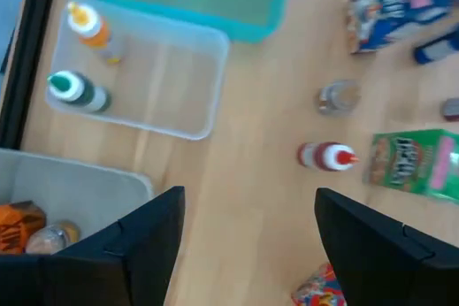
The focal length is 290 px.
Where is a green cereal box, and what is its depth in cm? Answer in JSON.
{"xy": [421, 163], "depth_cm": 30.6}
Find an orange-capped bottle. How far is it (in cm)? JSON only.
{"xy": [87, 23], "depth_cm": 28.0}
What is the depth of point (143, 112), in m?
0.381
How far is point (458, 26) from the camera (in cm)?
34.3
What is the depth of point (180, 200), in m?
0.098
